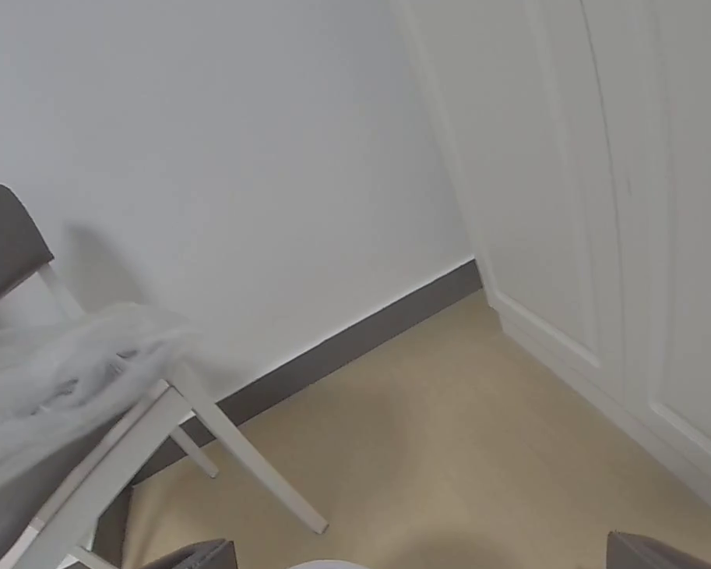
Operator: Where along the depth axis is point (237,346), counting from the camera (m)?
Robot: The depth is 0.951 m.
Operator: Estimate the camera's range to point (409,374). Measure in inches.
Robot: Somewhere near 35.6 in.
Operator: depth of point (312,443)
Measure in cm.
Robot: 85.1 cm, roughly.
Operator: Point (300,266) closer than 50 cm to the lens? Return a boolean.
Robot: false
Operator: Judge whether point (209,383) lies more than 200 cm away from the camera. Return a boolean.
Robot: false
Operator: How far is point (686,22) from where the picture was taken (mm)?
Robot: 199 mm or so.
